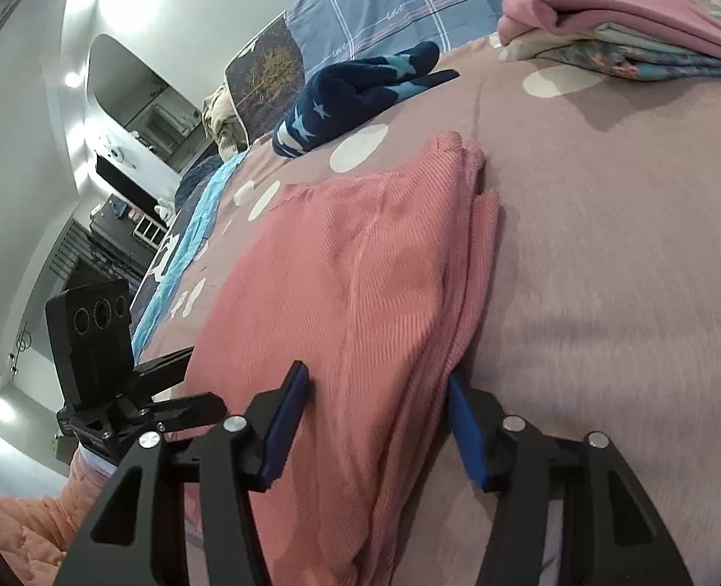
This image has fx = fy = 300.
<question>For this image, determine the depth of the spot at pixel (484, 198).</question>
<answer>Depth: 12.2 centimeters.</answer>
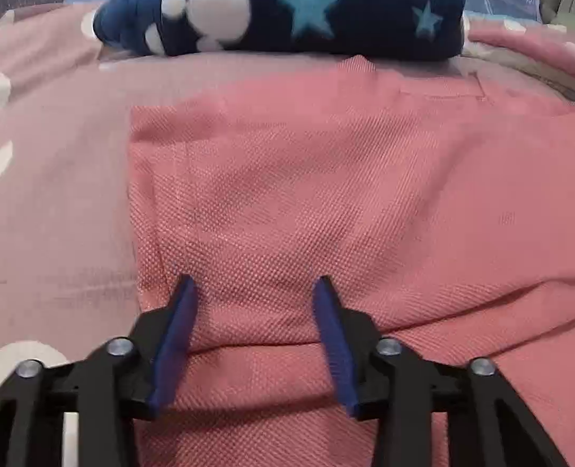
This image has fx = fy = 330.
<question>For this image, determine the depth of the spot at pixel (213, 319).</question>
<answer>Depth: 10.8 centimeters.</answer>
